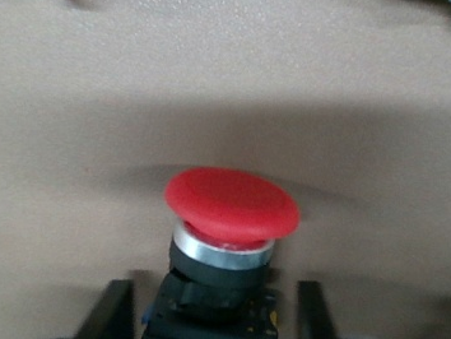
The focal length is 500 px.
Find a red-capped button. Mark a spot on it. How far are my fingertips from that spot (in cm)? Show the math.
Where the fingertips would meet: at (213, 306), depth ≈ 16.4 cm
Red-capped button: at (233, 207), depth ≈ 12.4 cm
Forward = object depth - fingertip depth = 12.4 - 16.4 = -4.0 cm
Right of the fingertips ≈ 0.8 cm
Down from the fingertips ≈ -4.1 cm
Distance = sqrt(forward^2 + right^2 + down^2) = sqrt((-4.0)^2 + 0.8^2 + (-4.1)^2) = 5.8 cm
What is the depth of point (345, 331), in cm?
16.5
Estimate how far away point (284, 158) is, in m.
0.158
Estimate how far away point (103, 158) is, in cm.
15.8
